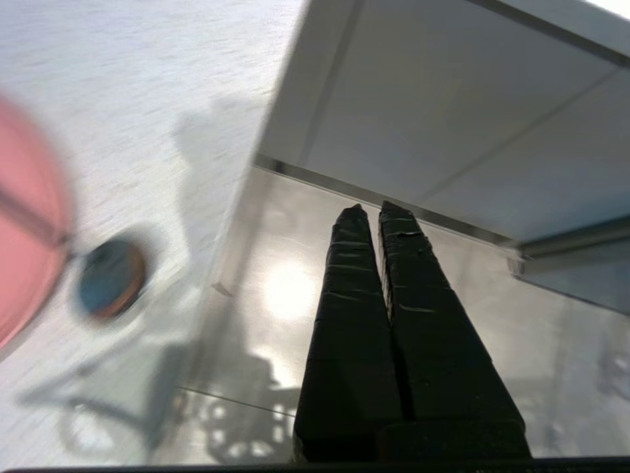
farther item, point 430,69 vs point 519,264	point 519,264
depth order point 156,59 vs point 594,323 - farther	point 594,323
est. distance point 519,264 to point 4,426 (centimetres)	123.9
